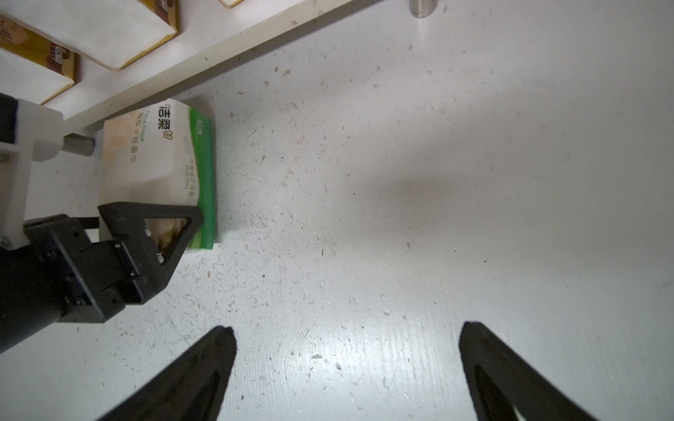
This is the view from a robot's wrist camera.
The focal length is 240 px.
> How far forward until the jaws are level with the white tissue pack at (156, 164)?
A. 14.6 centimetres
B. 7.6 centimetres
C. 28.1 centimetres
A. 14.6 centimetres
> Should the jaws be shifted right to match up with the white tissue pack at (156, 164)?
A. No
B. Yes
A. No
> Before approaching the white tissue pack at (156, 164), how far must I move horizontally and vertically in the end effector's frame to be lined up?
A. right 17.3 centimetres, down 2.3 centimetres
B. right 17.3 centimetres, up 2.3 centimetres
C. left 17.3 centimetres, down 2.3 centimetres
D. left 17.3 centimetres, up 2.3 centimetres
D. left 17.3 centimetres, up 2.3 centimetres
